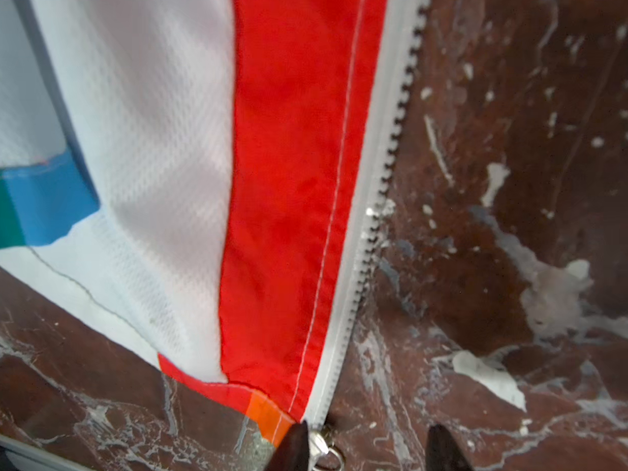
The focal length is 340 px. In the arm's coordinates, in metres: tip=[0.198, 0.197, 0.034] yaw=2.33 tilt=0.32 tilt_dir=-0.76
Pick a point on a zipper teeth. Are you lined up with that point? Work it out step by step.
Zipper teeth: pixel (381, 171)
Where the gripper would land: (384, 364)
Offset right in the image ~ -0.002 m
Offset up in the image ~ 0.063 m
Image right, in the arm's axes = (cos(yaw), sin(yaw)) = (cos(2.33), sin(2.33)) = (-0.688, 0.725)
Image up, in the arm's axes = (-sin(yaw), cos(yaw)) = (-0.725, -0.688)
Move = offset right * image right + offset up * image up = -0.002 * (-0.688, 0.725) + 0.063 * (-0.725, -0.688) = (-0.044, -0.045) m
Goal = tip + move = (0.198, 0.197) + (-0.044, -0.045) = (0.154, 0.152) m
Length of the move = sqrt((-0.044)**2 + (-0.045)**2) = 0.063 m
Lined up (within 0.02 m)? 0.063 >= 0.02, so no
